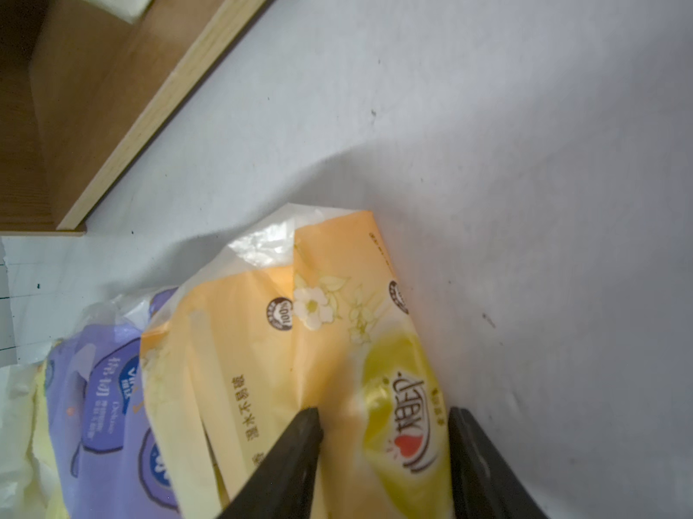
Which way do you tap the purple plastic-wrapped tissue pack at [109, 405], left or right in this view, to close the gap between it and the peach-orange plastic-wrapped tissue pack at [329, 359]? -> right
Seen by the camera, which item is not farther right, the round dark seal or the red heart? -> the round dark seal
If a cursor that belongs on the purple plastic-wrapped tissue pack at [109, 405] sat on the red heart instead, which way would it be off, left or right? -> right
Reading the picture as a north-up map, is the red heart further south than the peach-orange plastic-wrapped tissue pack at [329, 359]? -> yes
